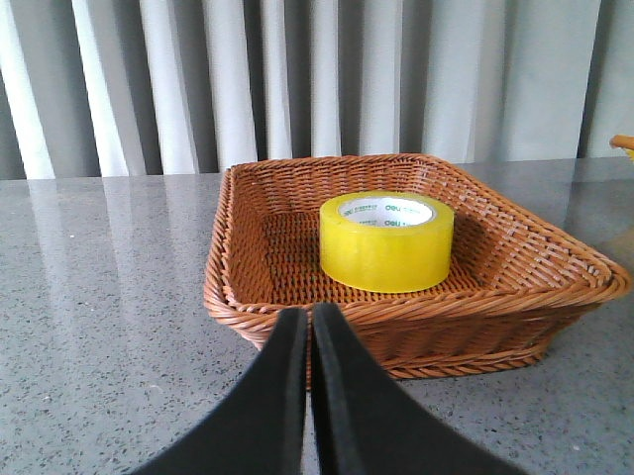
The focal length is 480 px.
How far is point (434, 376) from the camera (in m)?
0.296
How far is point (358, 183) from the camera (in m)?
0.558
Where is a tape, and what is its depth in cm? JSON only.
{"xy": [383, 239], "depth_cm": 35.9}
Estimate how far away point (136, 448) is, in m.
0.250
